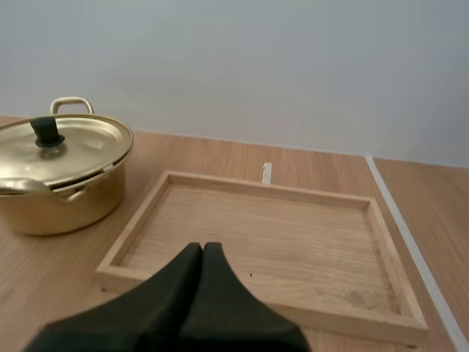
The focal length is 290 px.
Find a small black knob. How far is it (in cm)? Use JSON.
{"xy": [45, 126], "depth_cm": 28.6}
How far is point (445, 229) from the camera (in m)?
0.33
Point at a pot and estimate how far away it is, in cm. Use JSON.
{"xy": [62, 160], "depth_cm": 28.0}
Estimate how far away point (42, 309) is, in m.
0.23
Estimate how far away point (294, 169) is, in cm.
42.8
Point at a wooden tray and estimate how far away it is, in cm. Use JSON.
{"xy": [313, 253], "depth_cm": 28.2}
